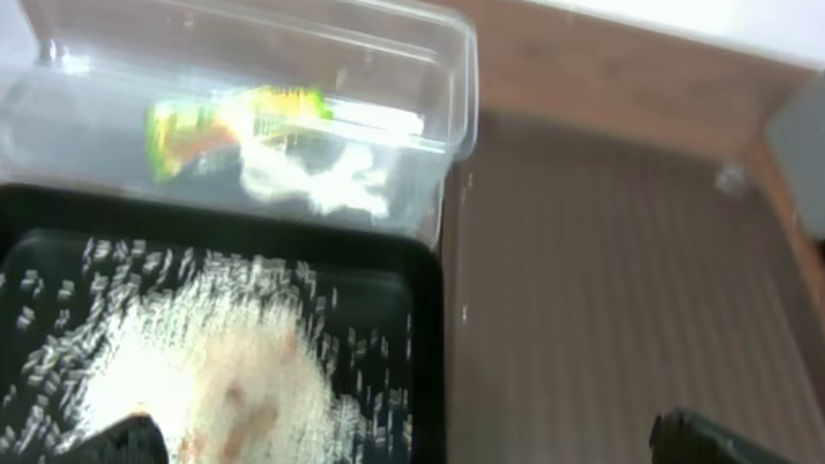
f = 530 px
end effector lateral offset to the black tray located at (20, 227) (mm)	left by 232
the black tray observed depth (mm)	316
